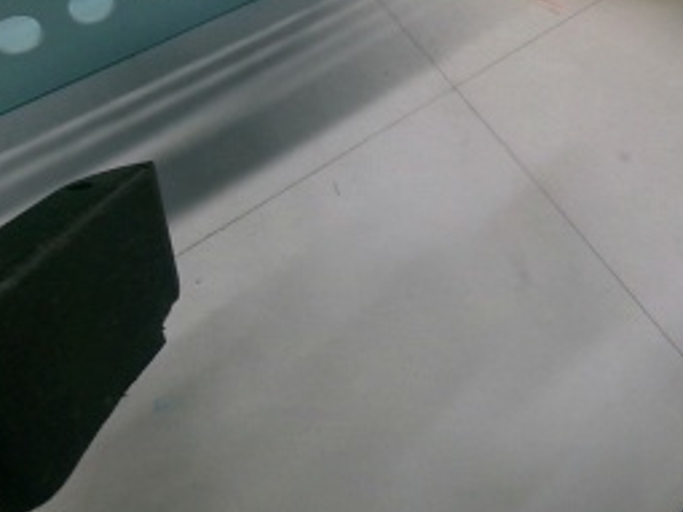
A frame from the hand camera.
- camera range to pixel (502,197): 14.0 centimetres
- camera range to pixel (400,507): 11.7 centimetres
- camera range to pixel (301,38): 15.2 centimetres
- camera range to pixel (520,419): 12.3 centimetres
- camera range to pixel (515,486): 11.9 centimetres
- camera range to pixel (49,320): 6.6 centimetres
